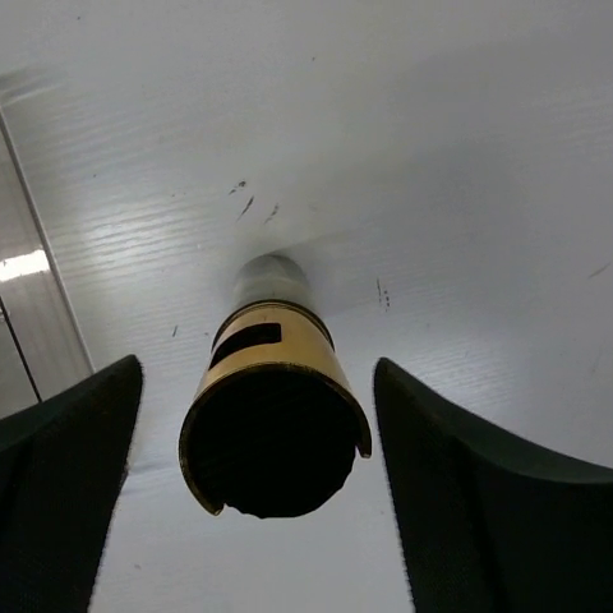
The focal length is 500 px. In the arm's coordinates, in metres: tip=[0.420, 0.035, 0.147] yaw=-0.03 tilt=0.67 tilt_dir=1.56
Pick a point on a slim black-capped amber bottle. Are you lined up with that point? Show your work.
Slim black-capped amber bottle: pixel (271, 428)
Where the gripper would land if lowered vertically: (256, 367)
Offset right in the picture ≈ 0.005 m
Offset up in the picture ≈ -0.001 m
Picture right, in the arm's axes = (cos(yaw), sin(yaw)) = (cos(-0.03), sin(-0.03)) = (1.000, -0.030)
Picture up, in the arm's axes = (-sin(yaw), cos(yaw)) = (0.030, 1.000)
Move = offset right × picture right + offset up × picture up = 0.005 × (1.000, -0.030) + (-0.001) × (0.030, 1.000) = (0.005, -0.001) m
Goal = tip + move = (0.420, 0.035) + (0.005, -0.001) = (0.425, 0.034) m
Distance to move = √(0.005² + (-0.001)²) = 0.005 m
Lined up (within 0.02 m)? 0.005 < 0.02, so yes
